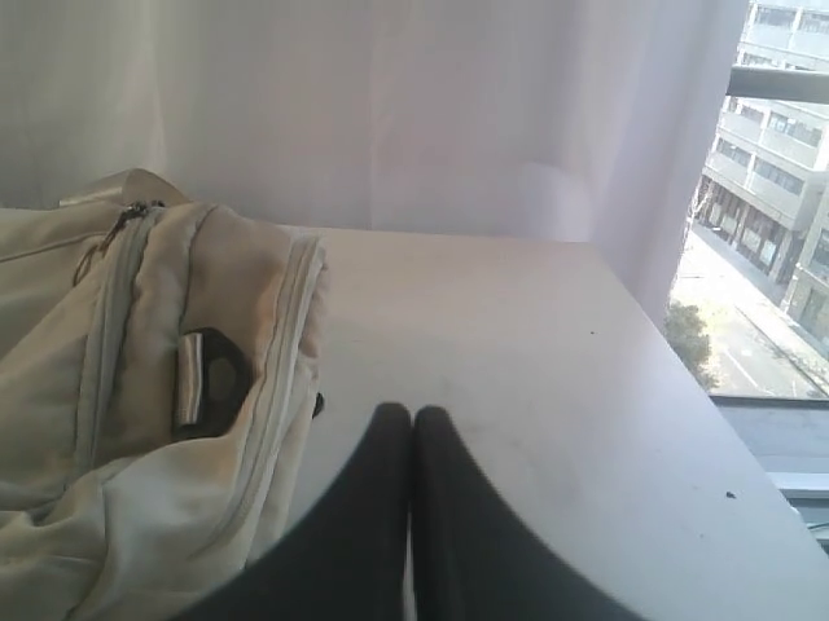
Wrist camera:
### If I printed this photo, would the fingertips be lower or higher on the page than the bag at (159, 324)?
lower

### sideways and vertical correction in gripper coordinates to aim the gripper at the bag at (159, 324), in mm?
105 to the left, 39 down

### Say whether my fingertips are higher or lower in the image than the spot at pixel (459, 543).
higher

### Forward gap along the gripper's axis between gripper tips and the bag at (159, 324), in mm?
147

